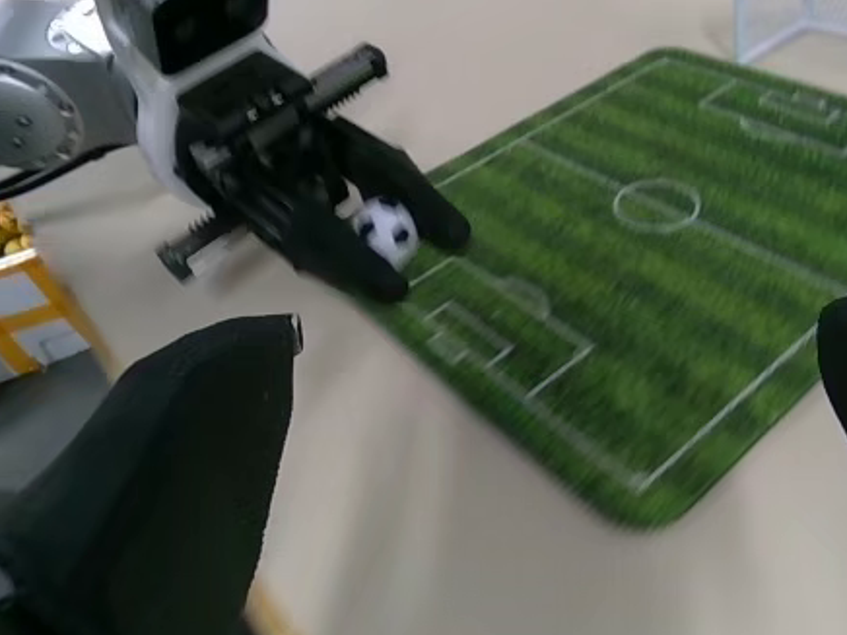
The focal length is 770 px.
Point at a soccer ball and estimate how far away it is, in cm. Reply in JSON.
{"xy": [383, 226], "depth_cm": 24.8}
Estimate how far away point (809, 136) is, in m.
0.339
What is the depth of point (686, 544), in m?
0.201
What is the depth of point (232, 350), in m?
0.082
